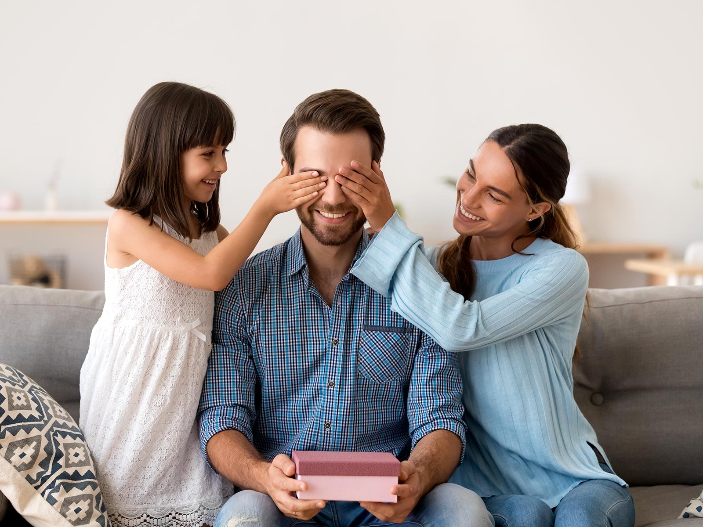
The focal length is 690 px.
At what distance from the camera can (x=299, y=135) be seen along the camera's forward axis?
5.19ft

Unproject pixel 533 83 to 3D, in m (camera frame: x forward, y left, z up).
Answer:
(5.11, -1.34, 1.33)

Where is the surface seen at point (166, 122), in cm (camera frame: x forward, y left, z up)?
(161, 43, 33)

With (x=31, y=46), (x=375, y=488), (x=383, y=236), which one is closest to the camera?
(x=375, y=488)

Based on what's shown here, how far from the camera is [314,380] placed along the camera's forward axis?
5.28 ft

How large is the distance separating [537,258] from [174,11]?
4.02 meters

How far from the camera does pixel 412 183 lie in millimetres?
5092

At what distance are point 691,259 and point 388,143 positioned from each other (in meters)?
2.25

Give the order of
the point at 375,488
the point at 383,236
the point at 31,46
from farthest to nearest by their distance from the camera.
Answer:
the point at 31,46 > the point at 383,236 > the point at 375,488

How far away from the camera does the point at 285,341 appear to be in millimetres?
1614

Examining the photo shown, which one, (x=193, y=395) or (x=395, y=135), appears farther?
(x=395, y=135)

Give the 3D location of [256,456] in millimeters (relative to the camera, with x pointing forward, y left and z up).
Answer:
(1463, 202, -408)

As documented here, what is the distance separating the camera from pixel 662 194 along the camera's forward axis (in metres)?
5.28

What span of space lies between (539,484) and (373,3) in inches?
163

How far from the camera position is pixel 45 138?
15.9 ft

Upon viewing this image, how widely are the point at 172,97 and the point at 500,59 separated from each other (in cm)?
393

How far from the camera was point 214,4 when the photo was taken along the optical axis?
4.86 m

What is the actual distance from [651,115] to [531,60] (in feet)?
3.27

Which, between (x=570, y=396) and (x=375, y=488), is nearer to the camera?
(x=375, y=488)

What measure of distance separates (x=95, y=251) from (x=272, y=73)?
1799 millimetres

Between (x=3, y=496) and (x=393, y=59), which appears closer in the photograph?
(x=3, y=496)

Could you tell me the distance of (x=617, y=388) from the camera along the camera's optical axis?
1.93 meters

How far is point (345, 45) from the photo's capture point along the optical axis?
16.3ft
